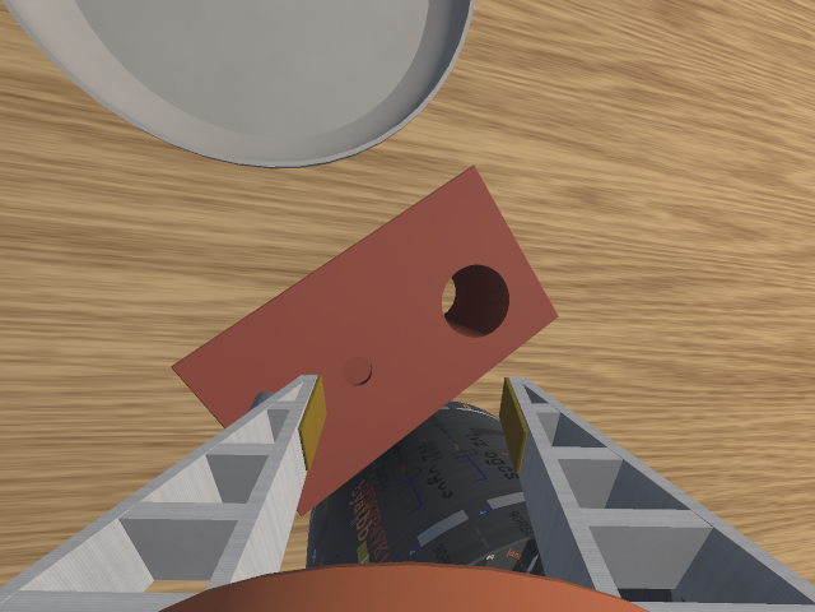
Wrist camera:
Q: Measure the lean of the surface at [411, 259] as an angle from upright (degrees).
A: 90
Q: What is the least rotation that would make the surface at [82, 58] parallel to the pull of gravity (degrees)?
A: 51
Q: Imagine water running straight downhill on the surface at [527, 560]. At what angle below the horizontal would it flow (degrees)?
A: 87
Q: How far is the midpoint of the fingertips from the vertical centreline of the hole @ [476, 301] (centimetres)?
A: 5
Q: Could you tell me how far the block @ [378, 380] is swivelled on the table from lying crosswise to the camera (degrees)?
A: 34
